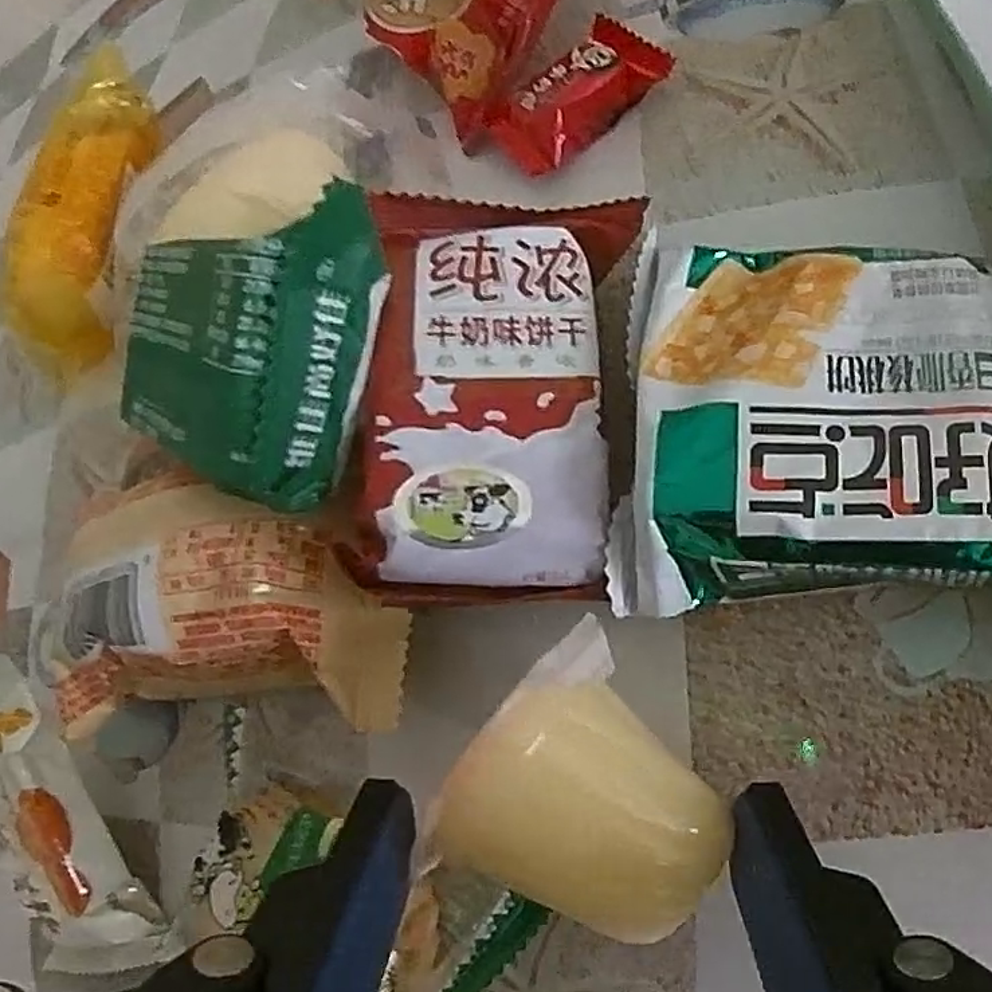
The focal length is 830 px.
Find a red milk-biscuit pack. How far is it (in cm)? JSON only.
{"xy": [486, 385], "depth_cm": 13.3}
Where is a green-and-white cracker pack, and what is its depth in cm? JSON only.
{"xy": [838, 422], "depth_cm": 11.4}
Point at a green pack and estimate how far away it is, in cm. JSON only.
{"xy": [251, 368], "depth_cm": 11.7}
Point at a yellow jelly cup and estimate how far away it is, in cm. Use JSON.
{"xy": [581, 823], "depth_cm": 10.7}
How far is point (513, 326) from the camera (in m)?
0.137
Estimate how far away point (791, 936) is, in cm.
8.1
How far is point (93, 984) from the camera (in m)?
0.183
